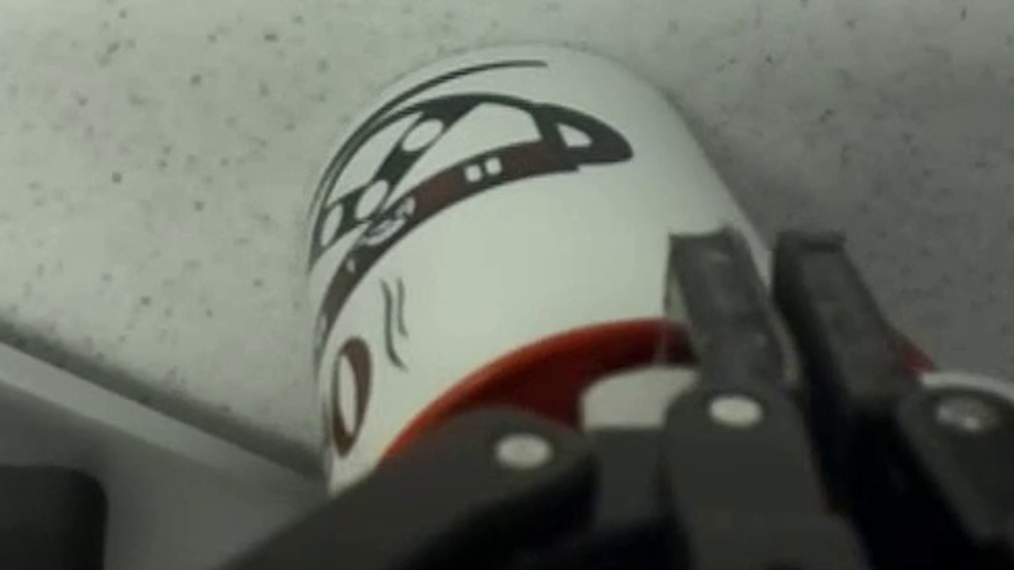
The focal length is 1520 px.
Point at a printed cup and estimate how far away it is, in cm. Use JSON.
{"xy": [511, 253], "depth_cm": 20.2}
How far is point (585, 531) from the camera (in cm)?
12.0
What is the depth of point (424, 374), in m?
0.189
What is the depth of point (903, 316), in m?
0.324
